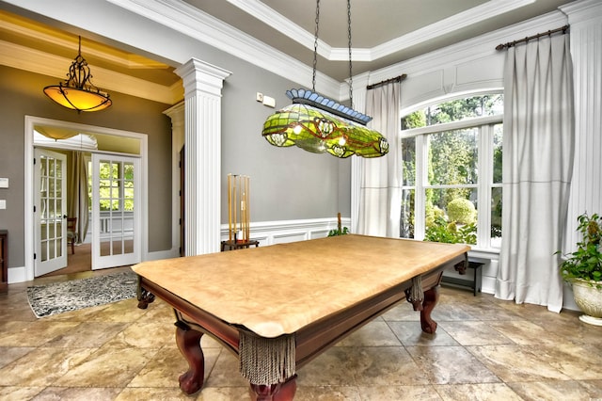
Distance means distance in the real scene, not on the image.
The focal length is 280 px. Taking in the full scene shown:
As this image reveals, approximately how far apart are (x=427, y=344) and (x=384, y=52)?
3.67 metres

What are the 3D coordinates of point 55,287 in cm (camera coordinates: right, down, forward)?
(-313, 111, 355)

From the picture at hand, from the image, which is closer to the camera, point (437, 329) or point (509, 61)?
point (437, 329)

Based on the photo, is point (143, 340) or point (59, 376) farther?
point (143, 340)

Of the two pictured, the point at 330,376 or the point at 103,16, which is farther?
the point at 103,16

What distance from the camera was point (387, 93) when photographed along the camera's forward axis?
167 inches

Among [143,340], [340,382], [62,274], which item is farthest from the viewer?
[62,274]

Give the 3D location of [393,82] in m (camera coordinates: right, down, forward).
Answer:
(1.39, -1.78, 4.19)

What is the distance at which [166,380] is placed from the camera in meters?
1.74

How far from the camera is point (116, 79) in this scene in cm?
462

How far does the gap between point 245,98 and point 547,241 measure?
3828 mm

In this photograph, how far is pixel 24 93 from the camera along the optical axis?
3.91m

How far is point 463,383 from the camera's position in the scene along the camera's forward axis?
1.73m

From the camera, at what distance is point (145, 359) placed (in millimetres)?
1984

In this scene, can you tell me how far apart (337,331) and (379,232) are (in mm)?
3196

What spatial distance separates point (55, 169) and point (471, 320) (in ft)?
20.3

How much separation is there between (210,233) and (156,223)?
2.66 meters

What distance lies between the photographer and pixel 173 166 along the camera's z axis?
5324 mm

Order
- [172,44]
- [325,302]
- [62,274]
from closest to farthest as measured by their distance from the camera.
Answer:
[325,302]
[172,44]
[62,274]

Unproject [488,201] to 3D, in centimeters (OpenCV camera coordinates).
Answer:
(241, 2, 358)

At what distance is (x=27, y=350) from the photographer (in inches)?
81.9

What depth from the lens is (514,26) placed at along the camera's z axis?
10.6 feet

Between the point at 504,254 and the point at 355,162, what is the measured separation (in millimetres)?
2384
